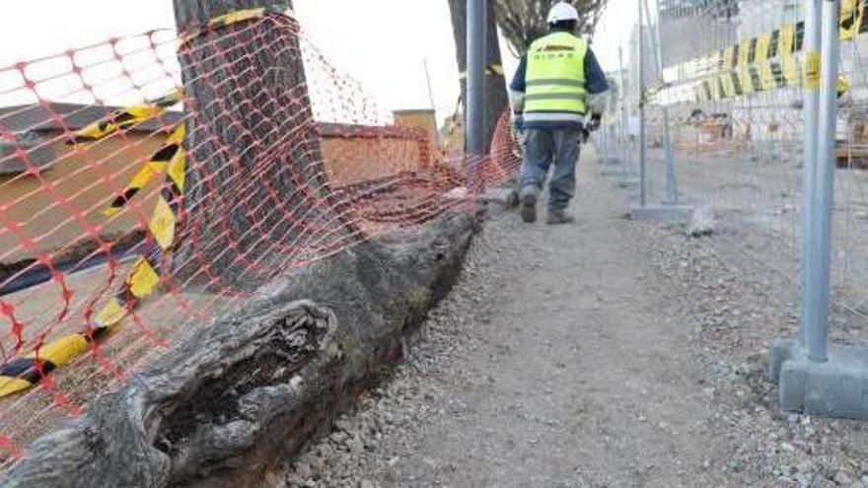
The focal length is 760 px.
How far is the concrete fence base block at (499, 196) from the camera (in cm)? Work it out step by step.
Endpoints: (479, 196), (519, 198)
Physical span ≈ 33.2 cm
Apparent span = √((519 - 479)² + (198 - 196)²) = 40 px
Distance = focal length × physical span / apparent span = 760 × 33.2 / 40 = 630.8 cm
